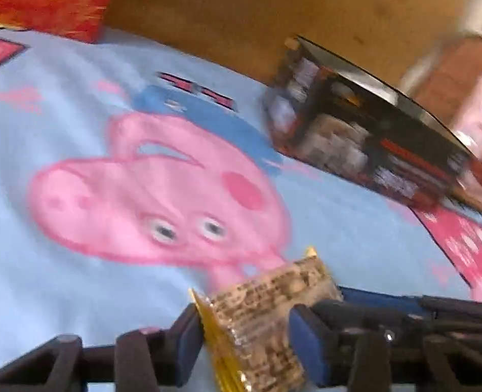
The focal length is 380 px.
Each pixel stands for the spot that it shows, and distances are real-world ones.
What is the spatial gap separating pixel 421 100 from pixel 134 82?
16.83 inches

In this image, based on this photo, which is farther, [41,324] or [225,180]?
[225,180]

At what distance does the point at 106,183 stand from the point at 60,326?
88mm

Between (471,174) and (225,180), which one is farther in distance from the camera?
(471,174)

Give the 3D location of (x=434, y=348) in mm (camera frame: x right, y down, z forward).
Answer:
(49, 38, 81)

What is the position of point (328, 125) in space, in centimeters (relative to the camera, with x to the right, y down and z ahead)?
(7.1, -5.8, 29.9)

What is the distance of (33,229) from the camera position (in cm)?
15.2

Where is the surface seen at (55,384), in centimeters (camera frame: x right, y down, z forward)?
(-4.0, 4.0, 6.7)

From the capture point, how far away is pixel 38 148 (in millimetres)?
190

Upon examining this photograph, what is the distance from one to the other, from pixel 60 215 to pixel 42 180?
0.084 ft

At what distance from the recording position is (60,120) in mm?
217

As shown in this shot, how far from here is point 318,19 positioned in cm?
44.4

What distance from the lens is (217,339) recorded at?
0.136 m

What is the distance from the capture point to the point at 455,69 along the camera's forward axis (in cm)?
48.0

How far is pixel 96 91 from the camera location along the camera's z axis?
0.260 m

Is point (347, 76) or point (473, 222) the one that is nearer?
point (347, 76)

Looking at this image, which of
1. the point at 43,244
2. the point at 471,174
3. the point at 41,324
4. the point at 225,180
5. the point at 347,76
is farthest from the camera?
the point at 471,174

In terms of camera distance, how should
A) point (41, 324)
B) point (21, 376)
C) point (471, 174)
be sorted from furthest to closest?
point (471, 174)
point (41, 324)
point (21, 376)

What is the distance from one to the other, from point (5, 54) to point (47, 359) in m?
0.268

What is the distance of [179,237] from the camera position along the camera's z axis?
19.0 centimetres

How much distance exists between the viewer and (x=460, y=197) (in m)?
0.466

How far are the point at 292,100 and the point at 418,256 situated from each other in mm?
169

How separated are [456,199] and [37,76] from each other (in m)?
0.510
